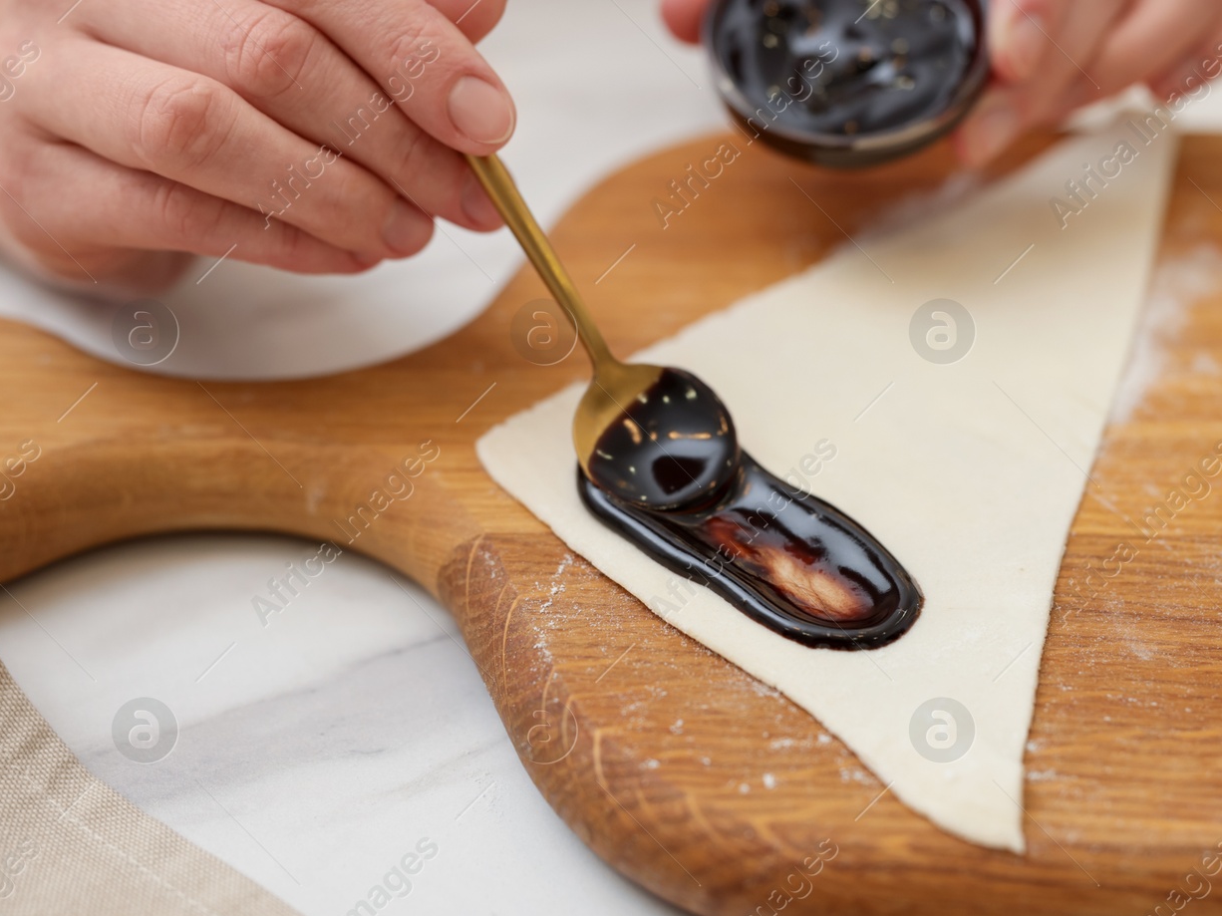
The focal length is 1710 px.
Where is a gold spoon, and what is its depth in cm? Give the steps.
Location: (623, 398)
Edge pixels: (472, 154), (700, 502)
Size in pixels = sqrt((700 - 472)**2 + (502 - 154)**2) = 416 px
True size ~ 7.5 cm
Depth = focal length * true size / size in pixels = 1710 * 7.5 / 416 = 30.8 cm
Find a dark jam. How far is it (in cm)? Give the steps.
Location: (741, 523)
Edge pixels: (607, 428), (900, 635)
Size in pixels = sqrt((900 - 607)**2 + (635 - 428)**2) = 359 px
True size ~ 6.2 cm
Depth = focal length * true size / size in pixels = 1710 * 6.2 / 359 = 29.5 cm
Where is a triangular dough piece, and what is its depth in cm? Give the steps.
Location: (919, 455)
Edge pixels: (798, 697), (1117, 123)
Size in pixels = sqrt((1117 - 798)**2 + (697 - 123)**2) = 657 px
True size ~ 12.5 cm
Depth = focal length * true size / size in pixels = 1710 * 12.5 / 657 = 32.5 cm
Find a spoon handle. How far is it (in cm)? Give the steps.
Location: (541, 254)
Edge pixels: (479, 154), (613, 370)
Size in pixels = sqrt((613 - 479)**2 + (370 - 154)**2) = 254 px
True size ~ 4.5 cm
Depth = focal length * true size / size in pixels = 1710 * 4.5 / 254 = 30.3 cm
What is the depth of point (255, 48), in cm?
29.1
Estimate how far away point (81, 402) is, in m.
0.326
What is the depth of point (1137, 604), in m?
0.295
